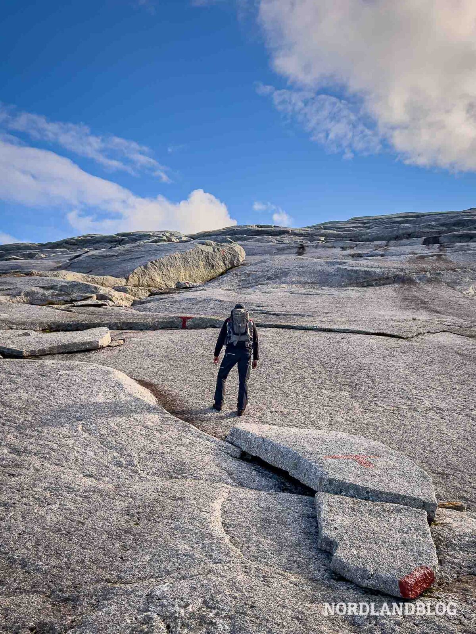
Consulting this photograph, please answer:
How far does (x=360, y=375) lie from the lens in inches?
466

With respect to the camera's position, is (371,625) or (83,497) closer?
(371,625)

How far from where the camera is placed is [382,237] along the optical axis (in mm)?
54125

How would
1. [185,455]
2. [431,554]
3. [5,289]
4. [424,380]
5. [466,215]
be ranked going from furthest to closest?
[466,215]
[5,289]
[424,380]
[185,455]
[431,554]

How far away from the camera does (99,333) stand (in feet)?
47.1

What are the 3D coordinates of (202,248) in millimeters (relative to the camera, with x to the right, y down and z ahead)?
(-3121, -5983, 36156)

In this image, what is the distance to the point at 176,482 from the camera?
6.29 meters

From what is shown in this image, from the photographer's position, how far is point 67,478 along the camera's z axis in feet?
20.1

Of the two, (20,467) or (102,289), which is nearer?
(20,467)

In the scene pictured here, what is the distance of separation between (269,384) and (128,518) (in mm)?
6388

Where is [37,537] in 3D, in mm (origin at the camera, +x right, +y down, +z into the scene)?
(-2361, 2609, 4906)

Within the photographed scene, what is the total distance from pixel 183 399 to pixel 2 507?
493 cm

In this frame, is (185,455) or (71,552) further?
(185,455)

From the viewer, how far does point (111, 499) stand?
573 centimetres

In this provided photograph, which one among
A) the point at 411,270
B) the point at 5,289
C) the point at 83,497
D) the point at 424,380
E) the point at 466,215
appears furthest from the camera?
the point at 466,215

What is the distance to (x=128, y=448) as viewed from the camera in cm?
722

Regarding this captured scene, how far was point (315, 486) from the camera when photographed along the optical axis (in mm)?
6047

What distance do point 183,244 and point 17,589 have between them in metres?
35.4

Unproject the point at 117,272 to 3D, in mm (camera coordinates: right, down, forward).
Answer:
(-9366, -3429, 32250)

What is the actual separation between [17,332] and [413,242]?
4277 centimetres

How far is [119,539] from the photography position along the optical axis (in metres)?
4.93

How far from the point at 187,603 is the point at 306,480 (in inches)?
111

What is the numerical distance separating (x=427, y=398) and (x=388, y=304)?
12.7m
